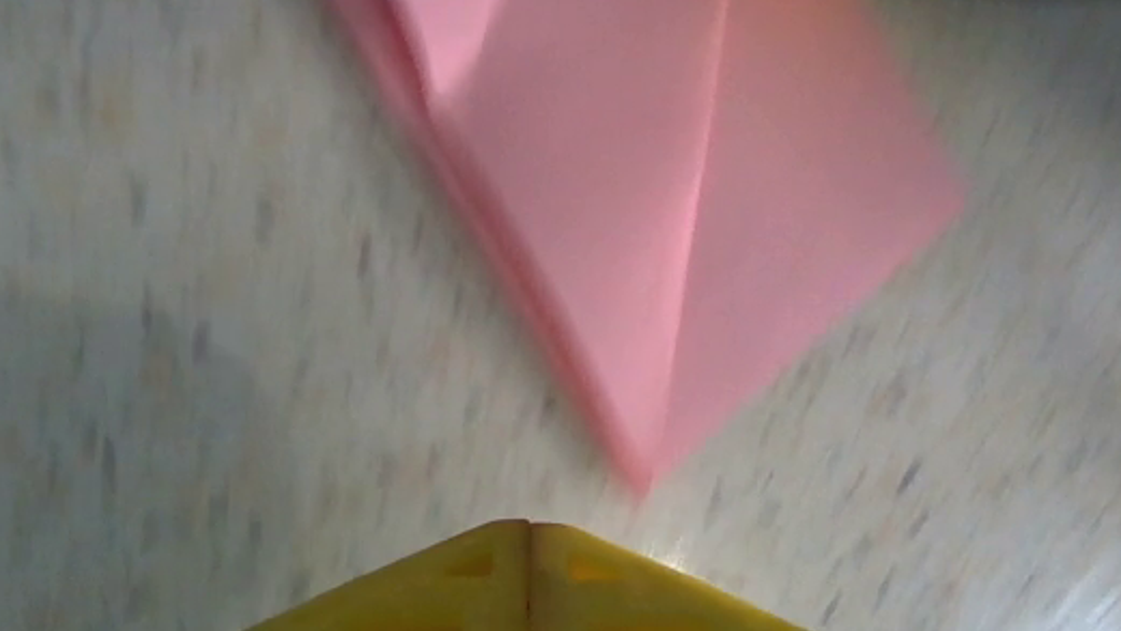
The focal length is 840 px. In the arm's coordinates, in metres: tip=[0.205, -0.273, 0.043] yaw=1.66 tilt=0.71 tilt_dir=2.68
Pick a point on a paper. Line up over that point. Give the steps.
Paper: pixel (676, 136)
Where the gripper would land: (432, 517)
Offset right in the picture ≈ 0.043 m
Offset up in the picture ≈ 0.062 m
Picture right, in the arm's axes = (cos(yaw), sin(yaw)) = (cos(1.66), sin(1.66)) = (-0.089, 0.996)
Picture up, in the arm's axes = (-sin(yaw), cos(yaw)) = (-0.996, -0.089)
Move = offset right × picture right + offset up × picture up = 0.043 × (-0.089, 0.996) + 0.062 × (-0.996, -0.089) = (-0.066, 0.037) m
Target = tip + move = (0.205, -0.273) + (-0.066, 0.037) = (0.139, -0.236) m
Length of the move = √((-0.066)² + 0.037²) = 0.076 m
Lined up before the move (within 0.02 m)? 0.076 ≥ 0.02, so no
